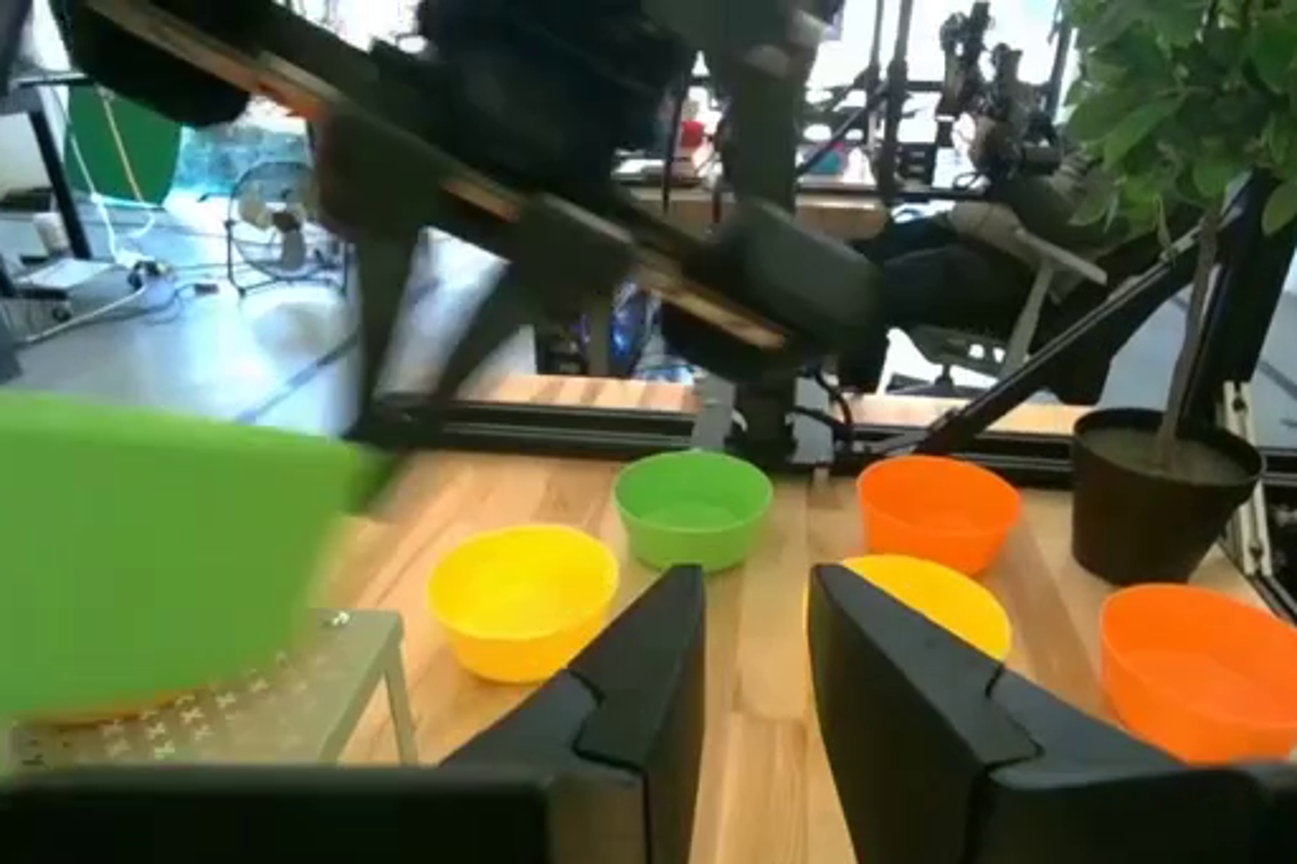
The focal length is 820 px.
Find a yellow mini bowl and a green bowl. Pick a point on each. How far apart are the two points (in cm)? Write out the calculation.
Yellow mini bowl: pixel (520, 584), depth ≈ 55.9 cm
Green bowl: pixel (690, 495), depth ≈ 66.5 cm
Offset across the image ≈ 12.9 cm
Depth offset = 66.5 − 55.9 = 10.6 cm
Total distance = √(offset across the image² + depth offset²) = √(12.9² + 10.6²) = 16.7 cm
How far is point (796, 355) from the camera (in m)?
0.215
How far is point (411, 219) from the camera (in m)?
0.169
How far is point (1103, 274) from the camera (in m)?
2.188
